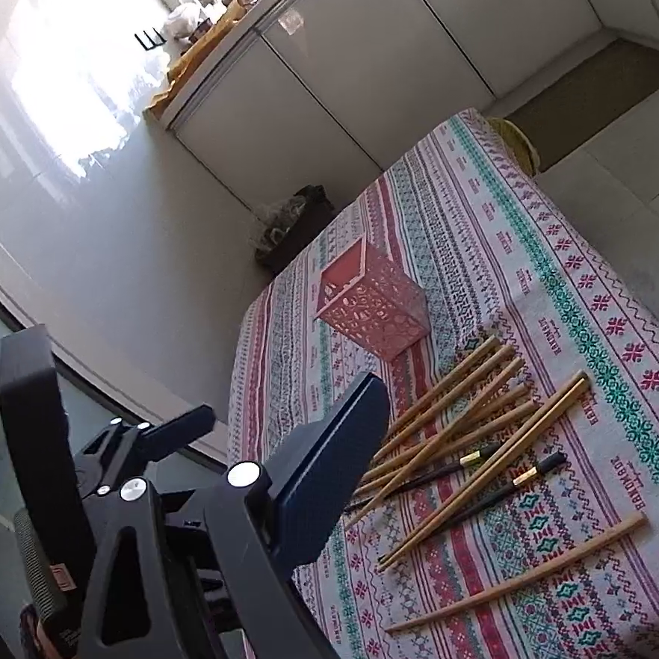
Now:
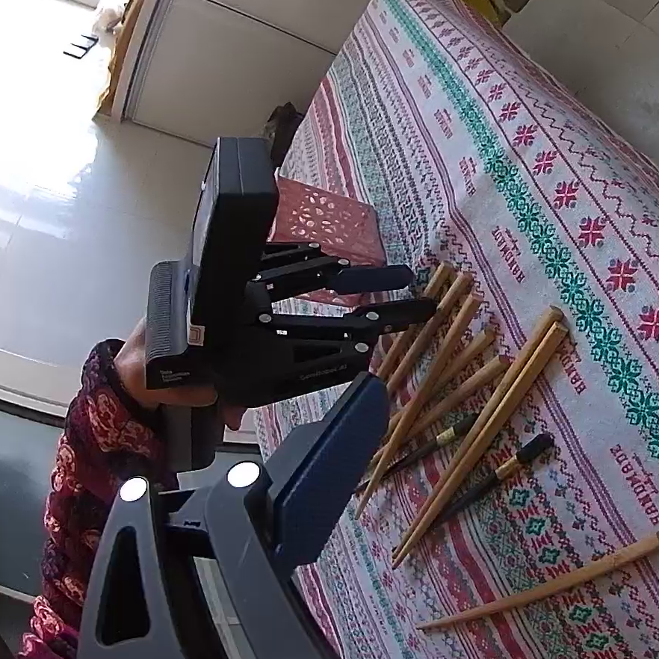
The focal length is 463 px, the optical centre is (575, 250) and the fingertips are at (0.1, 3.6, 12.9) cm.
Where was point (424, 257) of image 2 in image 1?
[475, 331]
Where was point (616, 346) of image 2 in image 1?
[624, 393]
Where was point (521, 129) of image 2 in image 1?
[571, 258]
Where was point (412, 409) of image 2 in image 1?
[438, 441]
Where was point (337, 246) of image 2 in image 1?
[400, 307]
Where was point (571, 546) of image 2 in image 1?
[568, 534]
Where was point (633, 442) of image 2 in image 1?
[629, 453]
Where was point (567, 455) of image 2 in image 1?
[576, 466]
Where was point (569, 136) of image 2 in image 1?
[605, 268]
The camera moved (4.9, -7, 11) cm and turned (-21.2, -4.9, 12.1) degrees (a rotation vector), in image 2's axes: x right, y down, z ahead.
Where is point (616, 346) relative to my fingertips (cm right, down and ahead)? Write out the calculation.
Same point in image 1: (624, 393)
Lens distortion: small
Without the rotation = (624, 393) rotated by (21.2, 4.9, -12.1) degrees = (672, 202)
Parallax in y = 202 - 346 = -144 px
Pixels from centre = 202 - 250 = -48 px
Depth = (focal length × move down - pixels from centre × move ahead) / parallax = (463 × (-7) - (-48) × 11) / (-144) = (-3241 - (-528)) / (-144) = -2713 / (-144) = 18.8 cm
Right of the camera = (x - centre x) × depth / focal length = (616 - 575) × 18.8 / 463 = 1.7 cm
Down from the camera = (y - centre y) × depth / focal length = (346 - 250) × 18.8 / 463 = 3.9 cm
From the fingertips = (right, down, depth) - fingertips = (1.7, 3.9, 18.8) - (0.1, 3.6, 12.9) = (1.6, 0.3, 5.9) cm
Between the fingers? no
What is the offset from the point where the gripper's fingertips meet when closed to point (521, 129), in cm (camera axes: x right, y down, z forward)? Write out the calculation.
Same point in image 1: (571, 258)
Lens distortion: small
Without the rotation = (571, 258) rotated by (21.2, 4.9, -12.1) degrees = (595, 77)
Parallax in x = 595 - 521 = 74 px
Pixels from centre = 595 - 575 = 20 px
Depth = (focal length × move right - pixels from centre × move ahead) / parallax = (463 × 4.9 - 20 × 11) / 74 = (2268.7 - 220) / 74 = 2048.7 / 74 = 27.7 cm
Right of the camera ≈ -3.3 cm
Down from the camera ≈ -7.4 cm
From the fingertips = (right, down, depth) - fingertips = (-3.3, -7.4, 27.7) - (0.1, 3.6, 12.9) = (-3.4, -11.0, 14.8) cm
Between the fingers? no
